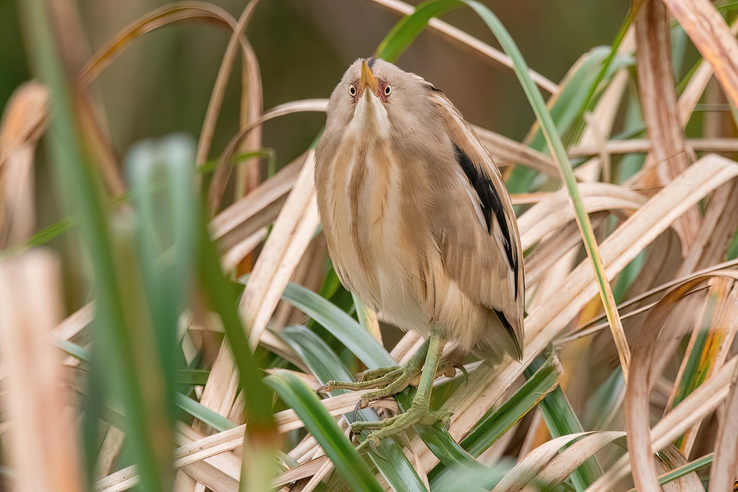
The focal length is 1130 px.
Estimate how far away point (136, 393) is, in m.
0.385
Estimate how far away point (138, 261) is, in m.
0.403
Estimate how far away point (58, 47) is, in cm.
37.4
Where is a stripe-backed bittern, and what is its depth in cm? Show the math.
Pixel: (418, 229)
Edges: (374, 58), (448, 421)
Apparent size = √((448 − 374)² + (421 − 58)²) = 370 px
True size ≈ 21.0 cm
Distance from the camera = focal length × true size / apparent size = 1130 × 21.0 / 370 = 64.1 cm
